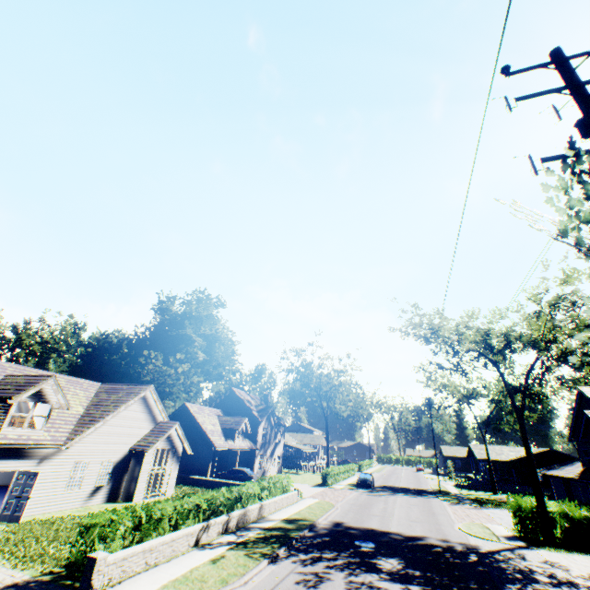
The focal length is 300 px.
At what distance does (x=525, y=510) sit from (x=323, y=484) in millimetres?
21828

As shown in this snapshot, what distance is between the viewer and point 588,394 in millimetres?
27172

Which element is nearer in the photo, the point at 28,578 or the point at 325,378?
the point at 28,578

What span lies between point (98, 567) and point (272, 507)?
1419 cm

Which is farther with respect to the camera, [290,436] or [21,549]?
[290,436]

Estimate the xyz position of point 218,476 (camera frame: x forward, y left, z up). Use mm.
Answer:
(31984, 8246, -19640)

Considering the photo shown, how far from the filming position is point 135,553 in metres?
10.4

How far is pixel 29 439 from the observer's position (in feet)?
52.4

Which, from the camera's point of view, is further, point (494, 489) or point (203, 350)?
point (203, 350)

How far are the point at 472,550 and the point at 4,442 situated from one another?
82.3 feet

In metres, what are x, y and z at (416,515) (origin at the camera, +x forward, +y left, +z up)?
(23.62, -9.71, -17.68)

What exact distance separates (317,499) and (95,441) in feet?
62.5

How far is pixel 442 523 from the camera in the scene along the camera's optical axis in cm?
2183

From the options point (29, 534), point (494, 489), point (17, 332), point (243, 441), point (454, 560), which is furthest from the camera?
point (17, 332)

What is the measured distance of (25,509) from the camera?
1475cm

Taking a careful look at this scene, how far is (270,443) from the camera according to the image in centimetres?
4434

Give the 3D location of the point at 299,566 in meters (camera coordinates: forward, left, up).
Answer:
(12.20, -0.17, -11.22)

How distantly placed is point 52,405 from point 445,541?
24.4 meters

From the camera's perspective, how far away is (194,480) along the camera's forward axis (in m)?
29.0

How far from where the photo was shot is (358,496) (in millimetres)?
30641

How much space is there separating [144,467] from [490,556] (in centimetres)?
2203

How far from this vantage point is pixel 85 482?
61.1 ft

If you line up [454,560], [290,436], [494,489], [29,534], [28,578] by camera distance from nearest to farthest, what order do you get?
1. [28,578]
2. [29,534]
3. [454,560]
4. [494,489]
5. [290,436]
